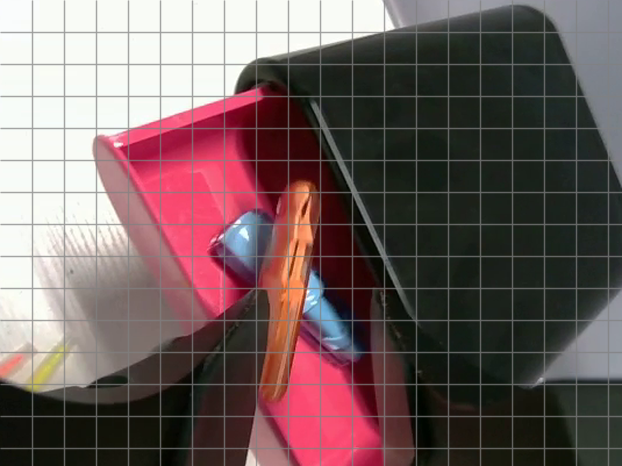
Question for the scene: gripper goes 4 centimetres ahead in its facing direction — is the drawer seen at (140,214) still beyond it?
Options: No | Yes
No
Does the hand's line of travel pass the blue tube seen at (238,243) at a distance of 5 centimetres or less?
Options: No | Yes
Yes
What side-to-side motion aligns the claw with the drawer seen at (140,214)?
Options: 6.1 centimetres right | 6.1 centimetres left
6.1 centimetres left
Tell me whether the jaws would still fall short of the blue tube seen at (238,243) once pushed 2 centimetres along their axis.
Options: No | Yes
Yes
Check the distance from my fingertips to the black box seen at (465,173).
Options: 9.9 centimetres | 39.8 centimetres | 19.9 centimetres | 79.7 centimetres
9.9 centimetres
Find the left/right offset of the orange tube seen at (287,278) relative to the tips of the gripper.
1.1 centimetres left
